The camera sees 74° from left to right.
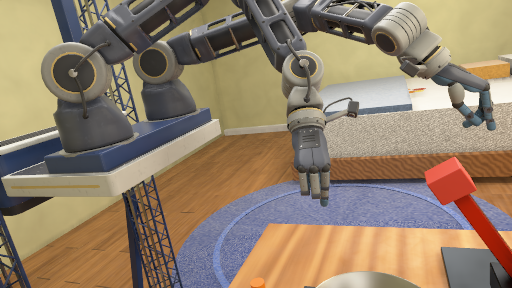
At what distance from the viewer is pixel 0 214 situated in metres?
0.776

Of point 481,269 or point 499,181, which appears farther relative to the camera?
point 499,181

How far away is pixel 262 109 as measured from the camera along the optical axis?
505.0cm

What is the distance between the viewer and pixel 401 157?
2.494 m

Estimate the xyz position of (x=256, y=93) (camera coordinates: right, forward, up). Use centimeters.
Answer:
(0.7, 500.8, 75.0)

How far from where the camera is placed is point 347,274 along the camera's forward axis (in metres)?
0.525

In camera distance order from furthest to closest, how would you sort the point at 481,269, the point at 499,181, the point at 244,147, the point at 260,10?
the point at 244,147 > the point at 499,181 > the point at 260,10 > the point at 481,269

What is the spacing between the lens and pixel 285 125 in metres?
4.867

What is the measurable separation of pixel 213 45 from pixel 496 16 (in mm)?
4128

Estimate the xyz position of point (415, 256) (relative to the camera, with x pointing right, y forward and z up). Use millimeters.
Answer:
(280, 591, -197)

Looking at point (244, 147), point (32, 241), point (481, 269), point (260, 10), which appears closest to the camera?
point (481, 269)

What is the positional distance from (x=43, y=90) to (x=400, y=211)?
2.776 metres

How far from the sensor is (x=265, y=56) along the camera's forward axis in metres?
4.791

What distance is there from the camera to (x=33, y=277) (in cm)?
217.6

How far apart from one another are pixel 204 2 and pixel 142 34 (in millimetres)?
148

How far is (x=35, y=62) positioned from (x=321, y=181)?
2848 mm

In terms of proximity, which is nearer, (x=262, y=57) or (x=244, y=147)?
(x=244, y=147)

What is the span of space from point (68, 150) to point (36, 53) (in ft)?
8.091

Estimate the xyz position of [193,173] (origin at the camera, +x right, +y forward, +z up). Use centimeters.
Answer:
(-68.6, 370.3, -32.4)

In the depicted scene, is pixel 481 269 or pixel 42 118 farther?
pixel 42 118

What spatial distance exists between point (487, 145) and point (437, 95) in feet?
2.072

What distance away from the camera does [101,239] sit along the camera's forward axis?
2534 mm

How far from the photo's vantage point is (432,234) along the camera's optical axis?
2.115 ft
